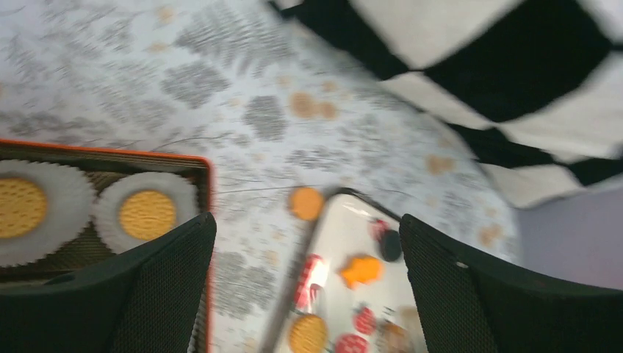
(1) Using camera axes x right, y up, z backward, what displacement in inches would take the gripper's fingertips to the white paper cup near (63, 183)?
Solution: -8.5, 0.6, -4.9
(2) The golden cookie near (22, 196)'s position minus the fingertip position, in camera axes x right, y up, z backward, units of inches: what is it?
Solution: -9.2, 0.2, -4.1
